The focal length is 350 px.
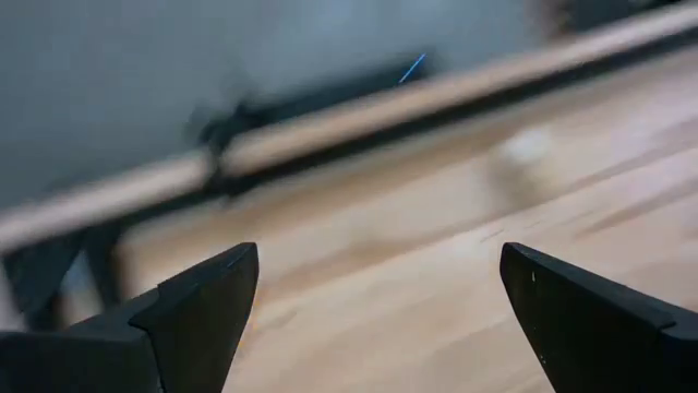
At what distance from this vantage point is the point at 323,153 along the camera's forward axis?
30.8 cm

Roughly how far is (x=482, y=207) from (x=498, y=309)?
0.094m

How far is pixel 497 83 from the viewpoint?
12.76 inches

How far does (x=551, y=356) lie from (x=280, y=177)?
10.00 inches

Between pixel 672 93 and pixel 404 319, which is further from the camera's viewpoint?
pixel 672 93

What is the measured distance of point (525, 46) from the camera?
1.166 feet

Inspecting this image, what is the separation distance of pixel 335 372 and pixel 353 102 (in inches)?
9.62

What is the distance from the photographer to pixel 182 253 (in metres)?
0.298

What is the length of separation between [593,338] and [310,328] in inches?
10.25

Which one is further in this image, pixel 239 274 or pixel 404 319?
pixel 404 319

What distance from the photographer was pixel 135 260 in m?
0.294

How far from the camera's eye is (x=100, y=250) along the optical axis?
28.3 centimetres

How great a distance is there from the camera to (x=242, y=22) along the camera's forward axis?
345 mm

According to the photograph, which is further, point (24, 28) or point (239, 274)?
point (24, 28)

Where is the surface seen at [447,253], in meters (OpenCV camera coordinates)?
(0.088, 0.049, 0.321)

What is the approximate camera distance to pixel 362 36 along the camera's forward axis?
1.159 ft

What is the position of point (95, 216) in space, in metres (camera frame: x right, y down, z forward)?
(-0.203, 0.014, 0.277)

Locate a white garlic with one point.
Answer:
[532, 146]
